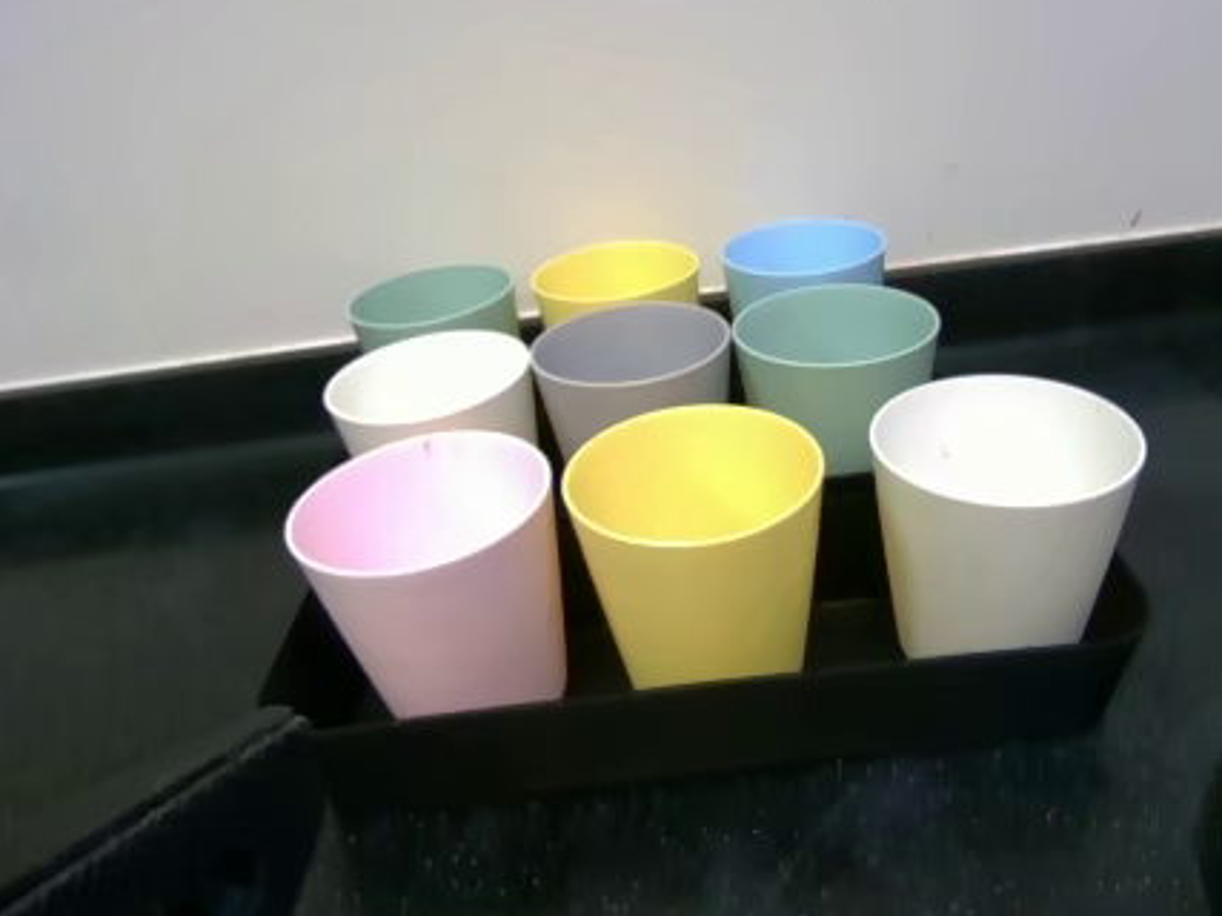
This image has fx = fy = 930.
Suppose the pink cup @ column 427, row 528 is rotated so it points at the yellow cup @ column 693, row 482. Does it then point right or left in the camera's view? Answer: right
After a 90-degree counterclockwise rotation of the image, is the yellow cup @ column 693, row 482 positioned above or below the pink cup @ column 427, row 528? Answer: above
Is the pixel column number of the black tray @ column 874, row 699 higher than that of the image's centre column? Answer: yes
